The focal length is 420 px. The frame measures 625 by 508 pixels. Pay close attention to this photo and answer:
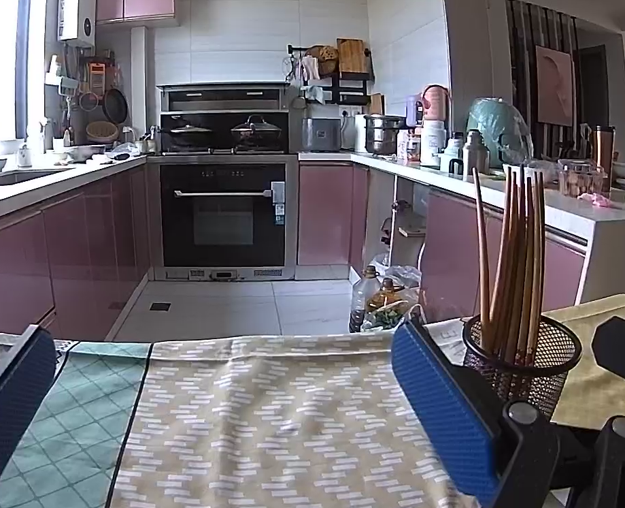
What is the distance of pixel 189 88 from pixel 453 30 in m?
1.790

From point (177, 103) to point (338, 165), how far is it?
1.197m

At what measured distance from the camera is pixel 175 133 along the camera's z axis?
2450 millimetres

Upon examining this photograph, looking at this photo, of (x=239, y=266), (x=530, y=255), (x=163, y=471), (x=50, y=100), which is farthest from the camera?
(x=239, y=266)

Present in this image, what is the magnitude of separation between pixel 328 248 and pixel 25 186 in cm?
192.4

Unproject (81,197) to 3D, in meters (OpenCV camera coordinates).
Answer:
(-0.823, -0.195, 1.335)

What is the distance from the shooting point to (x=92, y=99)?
2.405m

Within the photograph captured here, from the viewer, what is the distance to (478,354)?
244 mm

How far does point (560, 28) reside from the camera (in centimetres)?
311.5

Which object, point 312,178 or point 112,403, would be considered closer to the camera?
point 112,403

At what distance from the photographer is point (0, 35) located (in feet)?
5.032

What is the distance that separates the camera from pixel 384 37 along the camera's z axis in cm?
255.8

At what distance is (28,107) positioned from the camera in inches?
74.23

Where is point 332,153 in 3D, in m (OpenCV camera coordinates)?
(0.134, -0.606, 2.521)

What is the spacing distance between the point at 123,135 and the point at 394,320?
216.1cm

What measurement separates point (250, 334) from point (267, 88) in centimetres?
168.7

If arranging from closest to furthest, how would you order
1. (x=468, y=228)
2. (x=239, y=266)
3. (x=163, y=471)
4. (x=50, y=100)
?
(x=163, y=471) < (x=468, y=228) < (x=50, y=100) < (x=239, y=266)

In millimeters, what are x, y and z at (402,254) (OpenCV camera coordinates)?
(420, 7, 1913)

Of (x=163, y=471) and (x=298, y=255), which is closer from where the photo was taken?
(x=163, y=471)

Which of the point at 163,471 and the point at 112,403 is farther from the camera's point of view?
the point at 112,403

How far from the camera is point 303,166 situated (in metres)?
2.460

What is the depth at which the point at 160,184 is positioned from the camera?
91.87 inches

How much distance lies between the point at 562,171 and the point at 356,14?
7.911 feet
